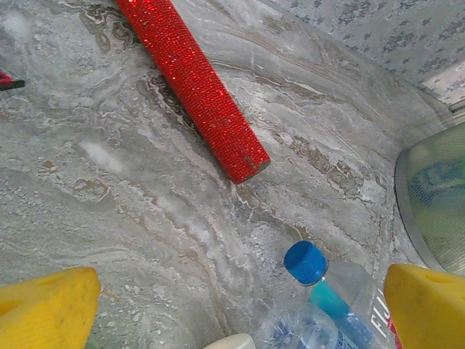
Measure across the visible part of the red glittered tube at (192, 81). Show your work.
Real size: about 3.7 cm
Edge pixels: (175, 93), (214, 69)
Size in the image = sqrt((214 - 175)^2 + (93 - 69)^2) = 46 px
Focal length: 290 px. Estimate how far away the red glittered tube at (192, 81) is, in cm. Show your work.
Distance from the camera = focal length * real size / size in the image = 290 * 3.7 / 46 = 23.3 cm
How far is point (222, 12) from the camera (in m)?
0.321
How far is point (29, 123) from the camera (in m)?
0.186
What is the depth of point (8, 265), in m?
0.160
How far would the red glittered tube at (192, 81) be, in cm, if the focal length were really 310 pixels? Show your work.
Distance from the camera = focal length * real size / size in the image = 310 * 3.7 / 46 = 24.9 cm
